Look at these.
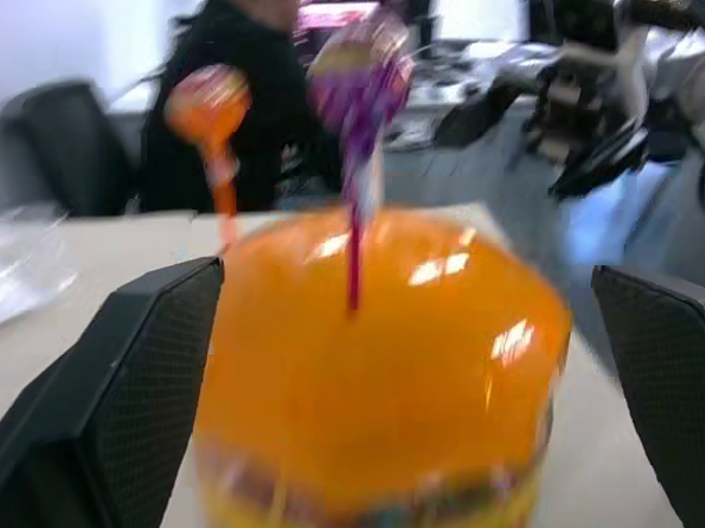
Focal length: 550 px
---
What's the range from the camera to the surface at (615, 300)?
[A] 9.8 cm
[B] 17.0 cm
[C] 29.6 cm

A

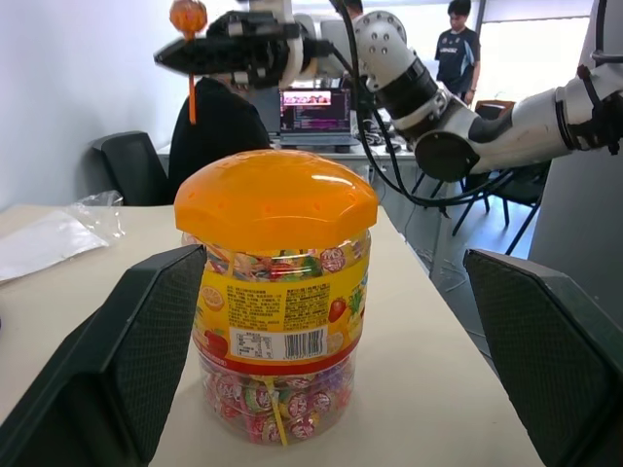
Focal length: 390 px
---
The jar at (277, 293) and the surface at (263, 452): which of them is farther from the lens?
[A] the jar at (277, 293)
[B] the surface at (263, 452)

B

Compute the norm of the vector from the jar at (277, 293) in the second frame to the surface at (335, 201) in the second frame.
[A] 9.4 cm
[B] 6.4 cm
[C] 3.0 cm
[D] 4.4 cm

B

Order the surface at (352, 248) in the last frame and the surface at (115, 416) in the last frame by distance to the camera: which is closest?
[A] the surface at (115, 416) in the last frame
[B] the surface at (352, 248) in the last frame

A

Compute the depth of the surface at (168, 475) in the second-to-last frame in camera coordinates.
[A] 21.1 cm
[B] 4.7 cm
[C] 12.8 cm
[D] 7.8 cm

D

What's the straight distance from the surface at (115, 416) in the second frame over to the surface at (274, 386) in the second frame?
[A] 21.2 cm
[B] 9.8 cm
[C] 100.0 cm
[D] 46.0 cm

A

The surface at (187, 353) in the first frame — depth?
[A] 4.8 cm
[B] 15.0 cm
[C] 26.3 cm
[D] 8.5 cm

D

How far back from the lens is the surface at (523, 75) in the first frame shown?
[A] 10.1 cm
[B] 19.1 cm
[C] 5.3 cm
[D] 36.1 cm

D

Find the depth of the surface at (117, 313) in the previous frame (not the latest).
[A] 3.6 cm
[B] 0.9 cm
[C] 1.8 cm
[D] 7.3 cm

D

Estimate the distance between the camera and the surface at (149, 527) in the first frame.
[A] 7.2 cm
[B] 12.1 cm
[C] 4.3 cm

A

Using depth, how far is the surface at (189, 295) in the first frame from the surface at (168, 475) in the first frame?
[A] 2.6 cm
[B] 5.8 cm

A

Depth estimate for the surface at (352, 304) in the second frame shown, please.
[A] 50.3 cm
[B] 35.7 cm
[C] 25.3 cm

C

